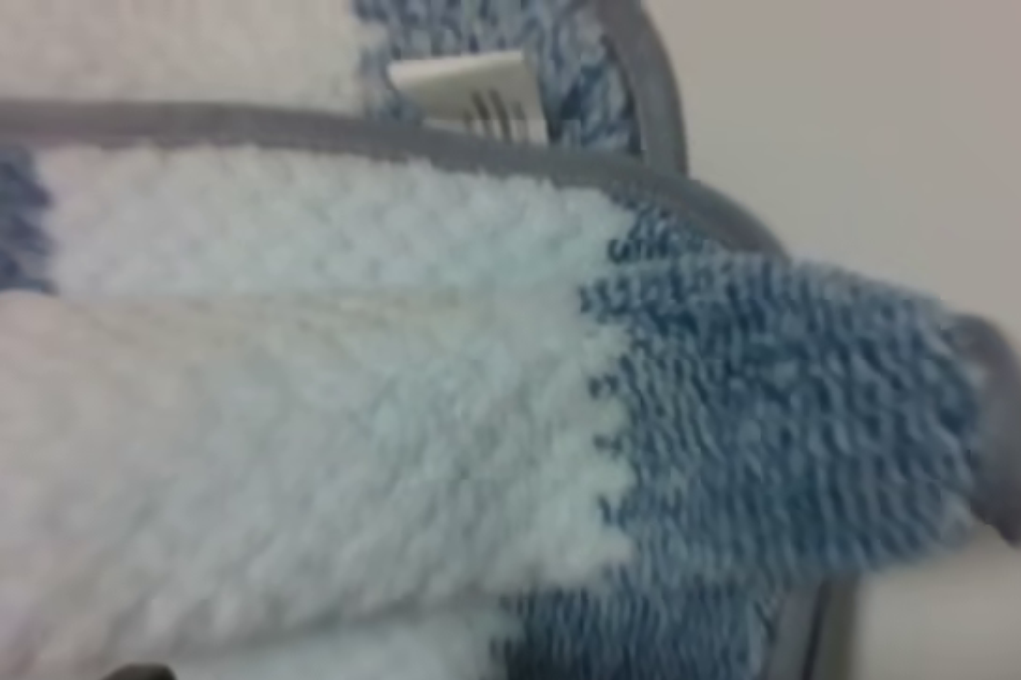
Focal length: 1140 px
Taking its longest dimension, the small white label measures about 1.9cm.
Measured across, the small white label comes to 1.2cm.
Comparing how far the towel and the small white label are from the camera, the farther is the small white label.
